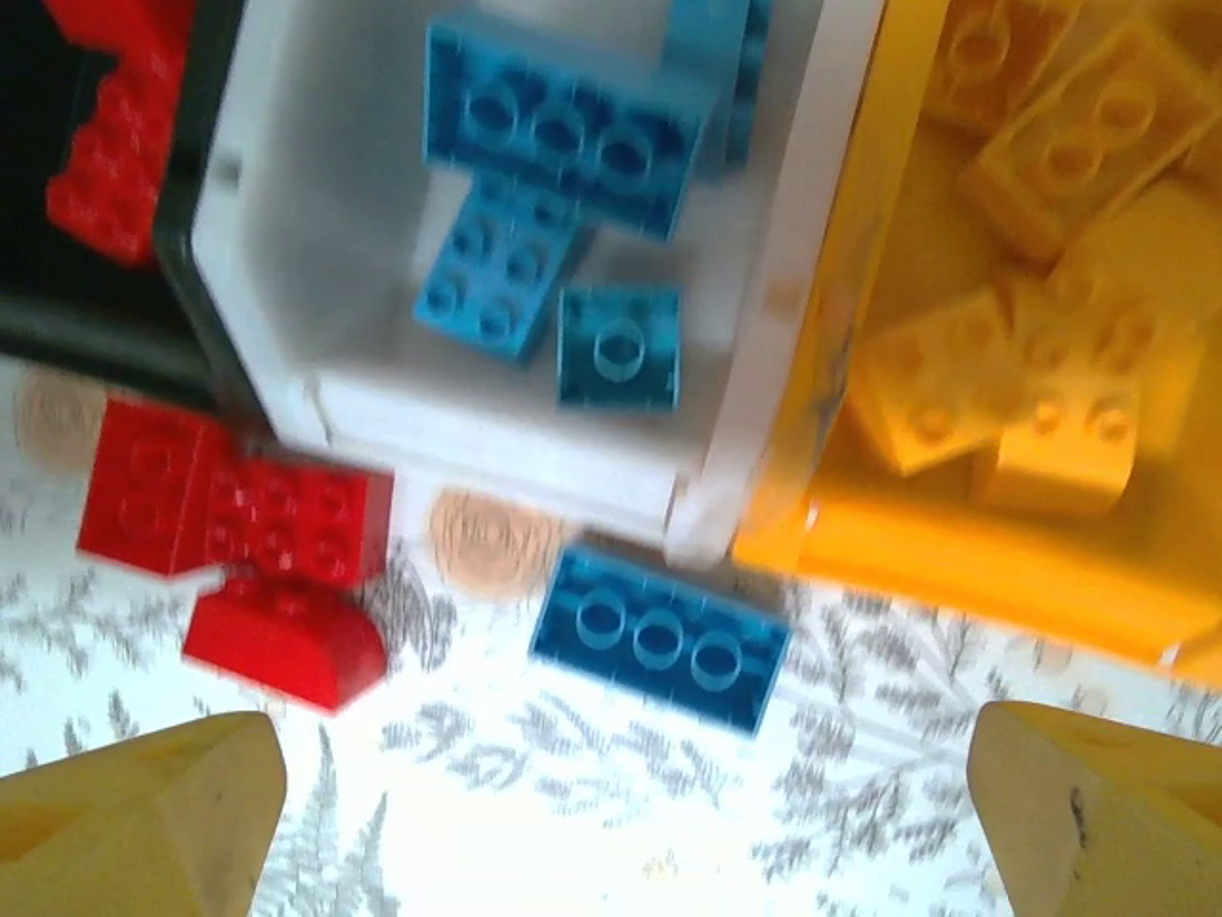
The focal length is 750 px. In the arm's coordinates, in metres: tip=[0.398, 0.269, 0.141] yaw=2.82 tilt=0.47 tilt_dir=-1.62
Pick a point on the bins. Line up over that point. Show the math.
Bins: pixel (480, 430)
Spot straight below the gripper: (674, 598)
Error right in the image ≈ -0.044 m
Error up in the image ≈ 0.044 m
Image right, in the arm's axes = (cos(yaw), sin(yaw)) = (cos(2.82), sin(2.82)) = (-0.949, 0.316)
Image up, in the arm's axes = (-sin(yaw), cos(yaw)) = (-0.316, -0.949)
Move = error right × image right + error up × image up = -0.044 × (-0.949, 0.316) + 0.044 × (-0.316, -0.949) = (0.028, -0.056) m
Goal = tip + move = (0.398, 0.269) + (0.028, -0.056) = (0.426, 0.213) m
Length of the move = √(0.028² + (-0.056)²) = 0.063 m
Already lined up (within 0.02 m)? 0.063 ≥ 0.02, so no
